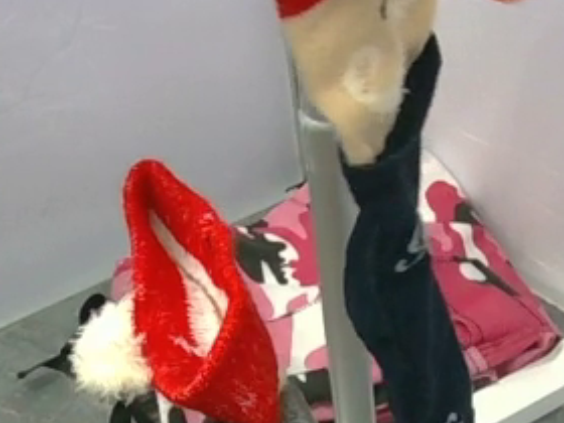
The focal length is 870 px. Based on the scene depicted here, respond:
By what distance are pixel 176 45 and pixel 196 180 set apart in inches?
5.43

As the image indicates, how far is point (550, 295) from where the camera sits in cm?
68.6

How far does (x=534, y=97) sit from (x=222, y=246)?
0.56m

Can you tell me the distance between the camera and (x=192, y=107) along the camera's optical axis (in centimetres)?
84.8

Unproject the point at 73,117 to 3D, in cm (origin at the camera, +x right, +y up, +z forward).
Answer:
(-18.6, 8.2, 78.5)

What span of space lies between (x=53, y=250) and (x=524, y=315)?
0.45 m

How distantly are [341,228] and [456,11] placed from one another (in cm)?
33.6

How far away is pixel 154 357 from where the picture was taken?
122 millimetres

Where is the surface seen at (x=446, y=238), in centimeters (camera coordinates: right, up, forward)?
(13.0, -2.3, 69.6)

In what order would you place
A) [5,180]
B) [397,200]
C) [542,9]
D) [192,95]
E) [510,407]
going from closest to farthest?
[397,200], [510,407], [542,9], [5,180], [192,95]

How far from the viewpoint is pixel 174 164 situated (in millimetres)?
861

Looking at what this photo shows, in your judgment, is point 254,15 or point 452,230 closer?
point 452,230

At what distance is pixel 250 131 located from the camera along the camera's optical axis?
896 mm

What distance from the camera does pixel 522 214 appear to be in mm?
710

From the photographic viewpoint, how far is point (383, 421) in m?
0.54

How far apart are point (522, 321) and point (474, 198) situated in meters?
0.18

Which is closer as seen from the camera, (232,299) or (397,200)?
(232,299)

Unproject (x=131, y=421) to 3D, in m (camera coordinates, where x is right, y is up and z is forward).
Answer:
(-0.107, -0.151, 0.609)

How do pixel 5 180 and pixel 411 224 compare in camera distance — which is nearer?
pixel 411 224

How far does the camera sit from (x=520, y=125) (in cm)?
67.8

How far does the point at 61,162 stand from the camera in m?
0.80

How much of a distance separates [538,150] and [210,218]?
57.1 cm

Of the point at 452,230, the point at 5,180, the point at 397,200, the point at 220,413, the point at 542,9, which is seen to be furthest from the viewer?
the point at 5,180
